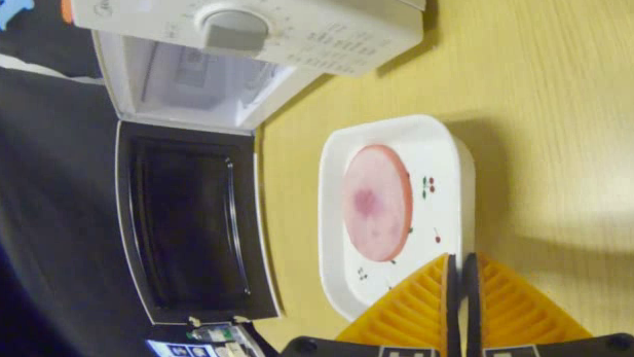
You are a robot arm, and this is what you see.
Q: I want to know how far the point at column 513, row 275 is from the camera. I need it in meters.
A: 0.111
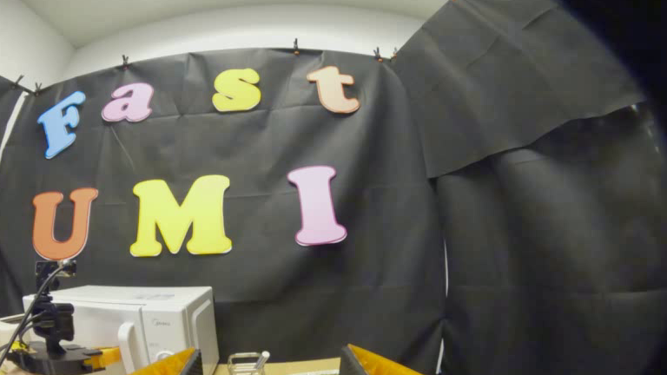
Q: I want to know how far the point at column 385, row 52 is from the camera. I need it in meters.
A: 1.380
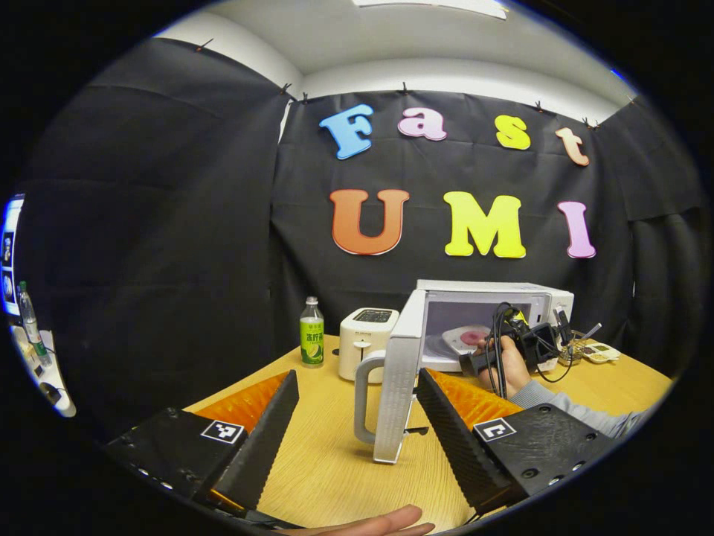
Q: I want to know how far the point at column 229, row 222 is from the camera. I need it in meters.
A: 0.772
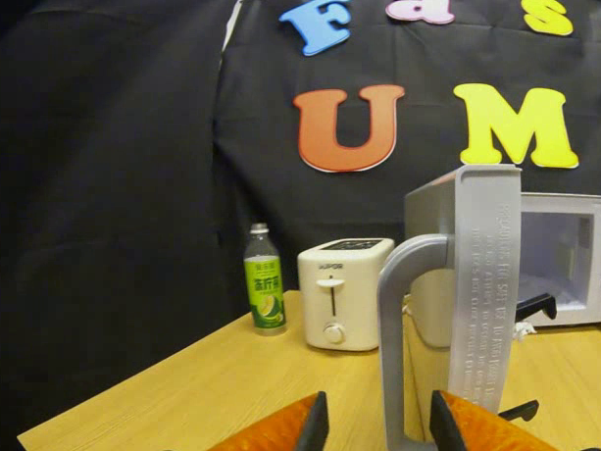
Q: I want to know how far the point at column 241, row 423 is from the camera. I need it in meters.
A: 0.261
